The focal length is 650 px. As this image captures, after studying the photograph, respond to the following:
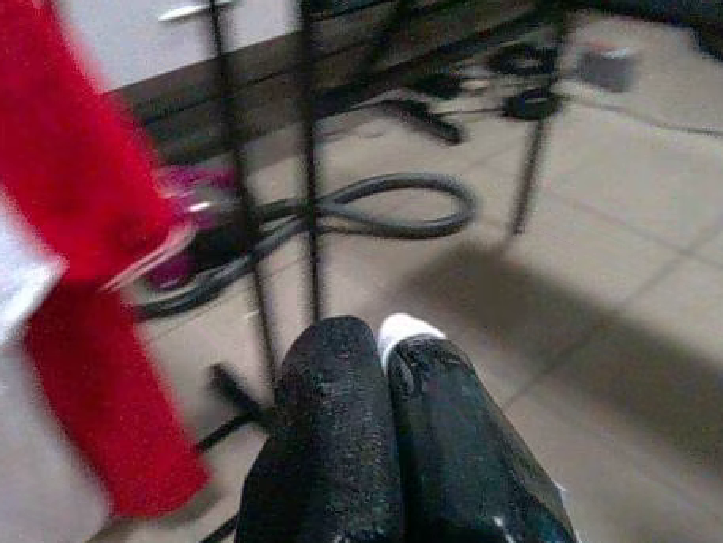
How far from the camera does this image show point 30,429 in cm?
50.7

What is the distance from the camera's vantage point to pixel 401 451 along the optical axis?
0.224 feet

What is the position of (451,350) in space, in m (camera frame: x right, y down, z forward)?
(0.012, 0.010, 0.084)

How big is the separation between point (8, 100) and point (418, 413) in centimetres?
41.5

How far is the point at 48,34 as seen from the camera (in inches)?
14.96

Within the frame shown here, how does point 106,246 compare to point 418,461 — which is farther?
point 106,246

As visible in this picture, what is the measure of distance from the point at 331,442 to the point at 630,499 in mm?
967

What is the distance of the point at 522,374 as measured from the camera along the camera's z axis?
1.08 metres

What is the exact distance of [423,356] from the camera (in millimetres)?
81

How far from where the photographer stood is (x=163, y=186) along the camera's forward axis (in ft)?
1.44

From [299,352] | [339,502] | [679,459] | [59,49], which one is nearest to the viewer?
[339,502]

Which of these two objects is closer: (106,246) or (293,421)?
(293,421)

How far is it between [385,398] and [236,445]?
957 mm

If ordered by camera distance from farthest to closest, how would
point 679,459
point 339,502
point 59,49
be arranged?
point 679,459, point 59,49, point 339,502

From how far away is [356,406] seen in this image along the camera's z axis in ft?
0.23

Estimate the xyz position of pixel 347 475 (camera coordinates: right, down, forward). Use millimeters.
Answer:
(-1, 19, 61)

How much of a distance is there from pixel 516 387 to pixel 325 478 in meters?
1.04

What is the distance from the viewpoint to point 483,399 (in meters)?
0.08

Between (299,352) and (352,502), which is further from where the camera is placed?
(299,352)

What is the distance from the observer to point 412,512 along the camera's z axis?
0.06 meters

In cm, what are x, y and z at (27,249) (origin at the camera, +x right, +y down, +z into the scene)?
(-19.9, -1.3, 37.3)

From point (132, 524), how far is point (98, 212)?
61.8 cm
